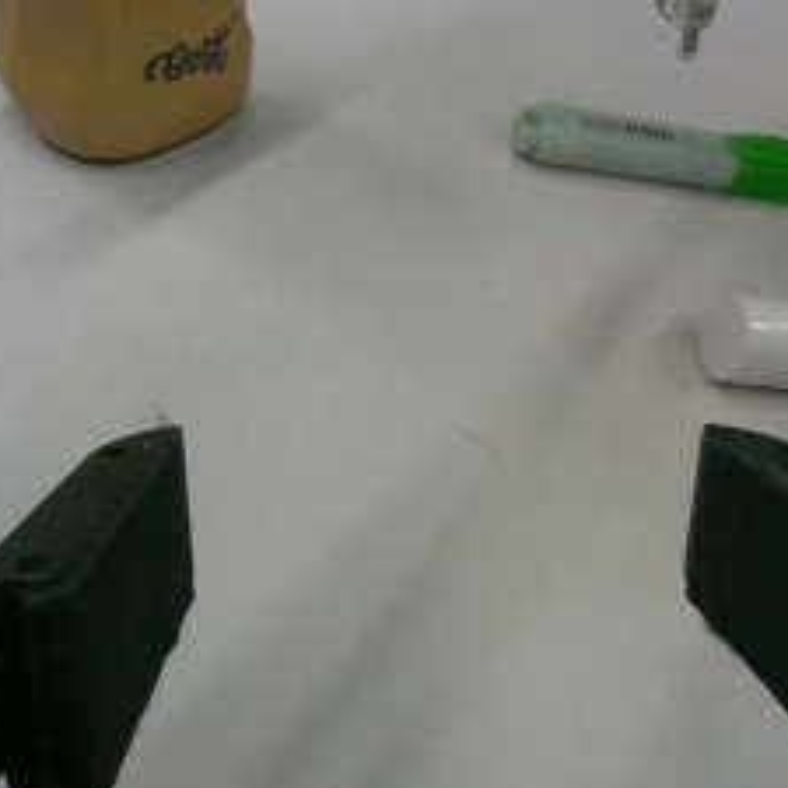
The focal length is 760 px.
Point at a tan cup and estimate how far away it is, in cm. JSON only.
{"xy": [127, 71], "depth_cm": 22.4}
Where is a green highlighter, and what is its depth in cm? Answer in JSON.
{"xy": [765, 166], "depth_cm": 27.8}
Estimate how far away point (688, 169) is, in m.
0.28
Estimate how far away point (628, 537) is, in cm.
18.9
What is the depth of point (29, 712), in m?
0.07
